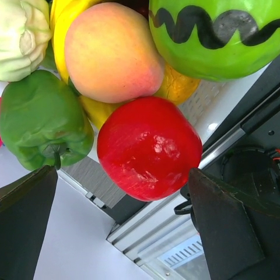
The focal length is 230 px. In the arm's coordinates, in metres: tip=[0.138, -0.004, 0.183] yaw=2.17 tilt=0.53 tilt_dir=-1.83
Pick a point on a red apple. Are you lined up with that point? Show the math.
Red apple: at (149, 149)
Spot straight below the gripper: (123, 165)
Gap right in the image ≈ 0.014 m
Gap up in the image ≈ 0.012 m
Image right, in the arm's axes = (cos(yaw), sin(yaw)) = (cos(2.17), sin(2.17)) = (-0.564, 0.826)
Image up, in the arm's axes = (-sin(yaw), cos(yaw)) = (-0.826, -0.564)
Move = gap right × image right + gap up × image up = 0.014 × (-0.564, 0.826) + 0.012 × (-0.826, -0.564) = (-0.018, 0.005) m
Target = tip + move = (0.138, -0.004) + (-0.018, 0.005) = (0.120, 0.001) m
Distance to move = √((-0.018)² + 0.005²) = 0.019 m
Lined up (within 0.02 m)? 0.019 < 0.02, so yes
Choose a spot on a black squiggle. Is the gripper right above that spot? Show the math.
Black squiggle: at (225, 35)
Spot straight below the gripper: (123, 165)
Gap right in the image ≈ 0.048 m
Gap up in the image ≈ 0.081 m
Image right, in the arm's axes = (cos(yaw), sin(yaw)) = (cos(2.17), sin(2.17)) = (-0.564, 0.826)
Image up, in the arm's axes = (-sin(yaw), cos(yaw)) = (-0.826, -0.564)
Move = gap right × image right + gap up × image up = 0.048 × (-0.564, 0.826) + 0.081 × (-0.826, -0.564) = (-0.094, -0.006) m
Target = tip + move = (0.138, -0.004) + (-0.094, -0.006) = (0.044, -0.010) m
Distance to move = √((-0.094)² + (-0.006)²) = 0.094 m
Lined up (within 0.02 m)? 0.094 ≥ 0.02, so no
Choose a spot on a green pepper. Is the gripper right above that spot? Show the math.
Green pepper: at (41, 119)
Spot straight below the gripper: (123, 165)
Gap right in the image ≈ -0.068 m
Gap up in the image ≈ 0.021 m
Image right, in the arm's axes = (cos(yaw), sin(yaw)) = (cos(2.17), sin(2.17)) = (-0.564, 0.826)
Image up, in the arm's axes = (-sin(yaw), cos(yaw)) = (-0.826, -0.564)
Move = gap right × image right + gap up × image up = -0.068 × (-0.564, 0.826) + 0.021 × (-0.826, -0.564) = (0.021, -0.068) m
Target = tip + move = (0.138, -0.004) + (0.021, -0.068) = (0.159, -0.072) m
Distance to move = √(0.021² + (-0.068)²) = 0.071 m
Lined up (within 0.02 m)? 0.071 ≥ 0.02, so no
